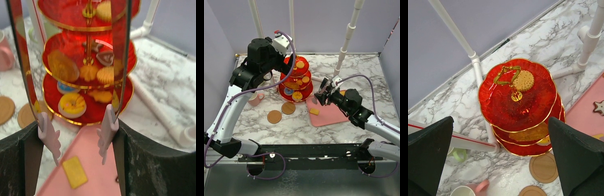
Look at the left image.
- At what distance from the camera does the yellow biscuit at (x=74, y=172) appear?
- About 327 millimetres.
- Check whether the yellow biscuit at (x=74, y=172) measures more than 70 millimetres from side to side. (yes/no)
- No.
- Q: distance between the stand at (x=86, y=86) and the yellow biscuit at (x=74, y=172)?
- About 179 millimetres.
